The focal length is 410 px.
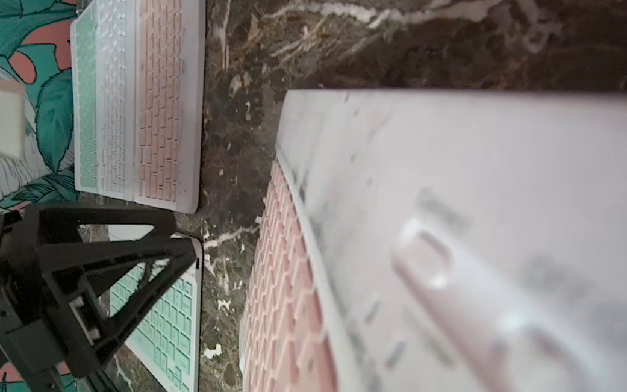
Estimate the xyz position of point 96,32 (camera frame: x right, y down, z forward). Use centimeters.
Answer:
(-29.4, -20.5, 53.9)

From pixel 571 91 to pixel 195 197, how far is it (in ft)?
0.84

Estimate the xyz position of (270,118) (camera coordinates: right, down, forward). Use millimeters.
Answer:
(-29, -45, 263)

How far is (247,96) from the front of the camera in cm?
28.3

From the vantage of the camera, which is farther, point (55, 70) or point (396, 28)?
point (55, 70)

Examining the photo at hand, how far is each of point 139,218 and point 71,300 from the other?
84 mm

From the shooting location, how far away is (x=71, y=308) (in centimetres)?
17.6

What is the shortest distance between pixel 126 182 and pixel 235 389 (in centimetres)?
27.1

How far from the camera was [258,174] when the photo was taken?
27.1 cm

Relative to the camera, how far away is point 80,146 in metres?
0.61

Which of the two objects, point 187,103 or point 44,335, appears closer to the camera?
point 44,335

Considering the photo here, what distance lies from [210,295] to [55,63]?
0.57 metres

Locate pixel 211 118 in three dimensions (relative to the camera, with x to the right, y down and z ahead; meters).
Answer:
(-0.081, -0.055, 0.319)

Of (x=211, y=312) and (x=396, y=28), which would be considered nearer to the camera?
(x=396, y=28)

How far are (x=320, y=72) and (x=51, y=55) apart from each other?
0.64 m

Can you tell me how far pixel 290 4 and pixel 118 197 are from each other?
1.103 ft

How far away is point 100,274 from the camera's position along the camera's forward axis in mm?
193

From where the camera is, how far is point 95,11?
537mm

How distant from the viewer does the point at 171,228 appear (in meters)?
0.26

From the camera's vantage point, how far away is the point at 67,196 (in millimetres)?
676

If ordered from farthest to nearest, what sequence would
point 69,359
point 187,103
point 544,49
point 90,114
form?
point 90,114 → point 187,103 → point 69,359 → point 544,49

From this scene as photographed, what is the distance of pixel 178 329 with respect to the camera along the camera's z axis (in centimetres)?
34.5

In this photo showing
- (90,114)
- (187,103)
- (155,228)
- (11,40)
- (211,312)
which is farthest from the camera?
(11,40)
